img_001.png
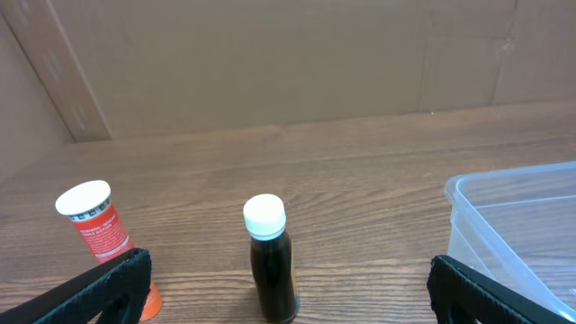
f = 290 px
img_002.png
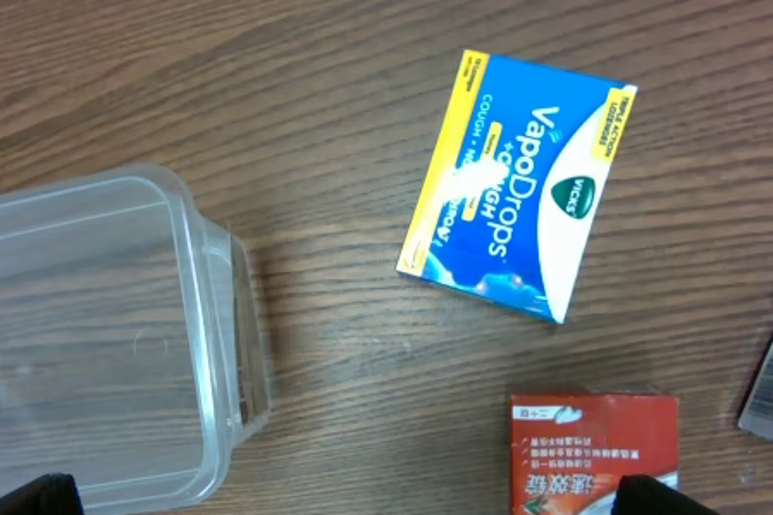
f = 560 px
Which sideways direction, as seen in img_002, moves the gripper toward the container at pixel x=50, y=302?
left

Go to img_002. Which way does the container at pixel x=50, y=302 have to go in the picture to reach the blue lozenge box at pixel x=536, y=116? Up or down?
up

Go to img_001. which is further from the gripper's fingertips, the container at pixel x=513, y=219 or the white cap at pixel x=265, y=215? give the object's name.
the container

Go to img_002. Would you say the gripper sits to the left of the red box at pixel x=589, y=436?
yes

